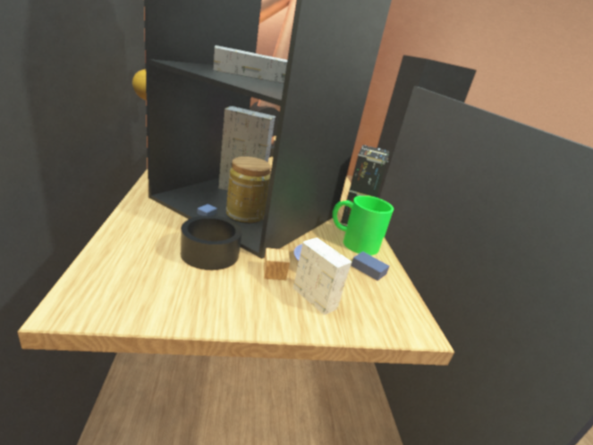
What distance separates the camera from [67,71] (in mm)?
789

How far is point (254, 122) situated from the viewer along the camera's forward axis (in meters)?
0.758

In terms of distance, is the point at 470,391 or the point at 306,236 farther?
the point at 470,391

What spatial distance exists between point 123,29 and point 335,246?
36.54 inches

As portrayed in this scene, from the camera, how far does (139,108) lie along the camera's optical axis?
52.26 inches

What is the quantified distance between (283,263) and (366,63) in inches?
15.66

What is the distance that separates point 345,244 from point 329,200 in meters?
0.111

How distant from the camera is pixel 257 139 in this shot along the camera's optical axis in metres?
0.772

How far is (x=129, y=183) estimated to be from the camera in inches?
50.72

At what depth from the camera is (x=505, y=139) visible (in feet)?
2.938

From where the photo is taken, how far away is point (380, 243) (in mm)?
698

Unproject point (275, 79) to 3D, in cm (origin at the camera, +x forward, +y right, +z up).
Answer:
(68.9, -3.8, 26.9)

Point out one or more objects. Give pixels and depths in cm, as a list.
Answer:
- block [276, 264]: 56.0 cm
- box [366, 176]: 73.0 cm

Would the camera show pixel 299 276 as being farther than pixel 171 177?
No

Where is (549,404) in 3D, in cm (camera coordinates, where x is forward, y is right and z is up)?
(67.6, 49.8, -35.7)

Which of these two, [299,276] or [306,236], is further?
[306,236]

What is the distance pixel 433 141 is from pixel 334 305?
933 millimetres

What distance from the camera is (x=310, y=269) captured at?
0.521m
